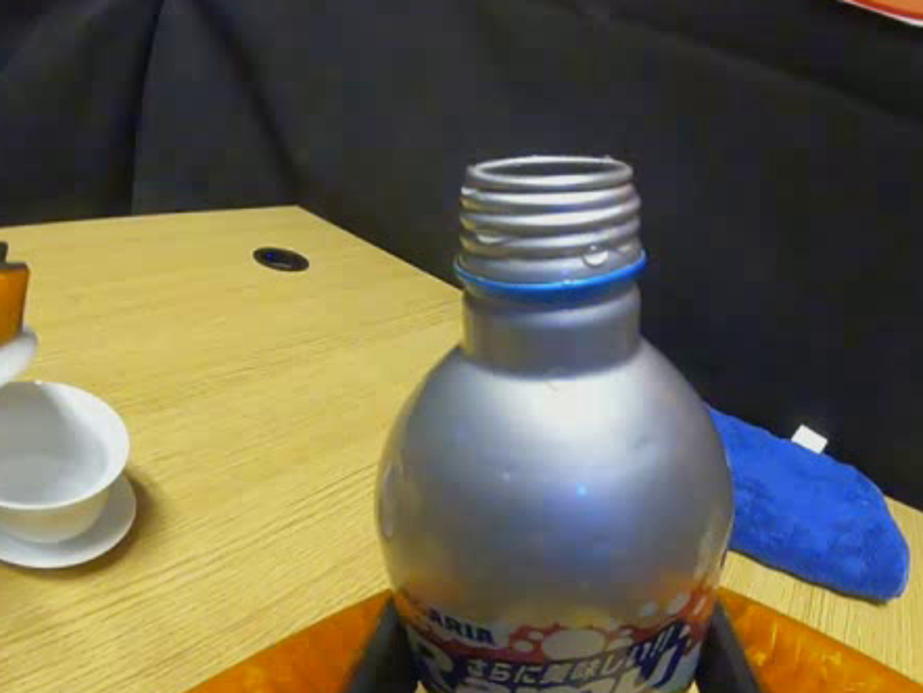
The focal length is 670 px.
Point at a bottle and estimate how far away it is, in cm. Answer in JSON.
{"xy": [556, 458], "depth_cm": 8.9}
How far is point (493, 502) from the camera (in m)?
0.09
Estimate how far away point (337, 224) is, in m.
0.65
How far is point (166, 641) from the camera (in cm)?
18.3
